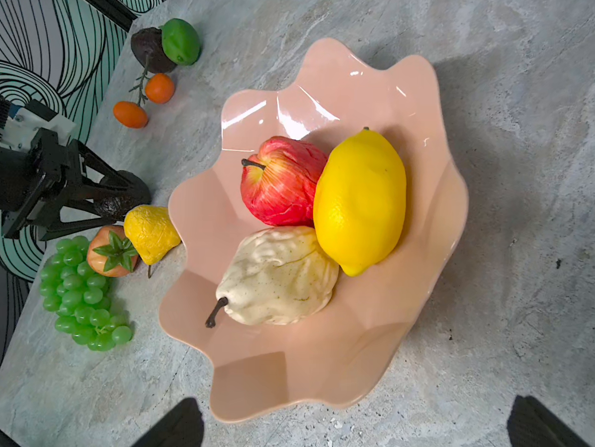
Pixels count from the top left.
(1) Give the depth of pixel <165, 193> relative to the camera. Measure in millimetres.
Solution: 473 millimetres
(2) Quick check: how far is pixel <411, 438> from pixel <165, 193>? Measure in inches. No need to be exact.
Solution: 16 inches
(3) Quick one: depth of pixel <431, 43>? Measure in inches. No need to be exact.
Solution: 11 inches
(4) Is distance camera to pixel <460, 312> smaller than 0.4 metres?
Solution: yes
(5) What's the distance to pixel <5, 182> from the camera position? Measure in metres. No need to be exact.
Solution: 0.37 metres
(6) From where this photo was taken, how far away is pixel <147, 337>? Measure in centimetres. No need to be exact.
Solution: 40 centimetres
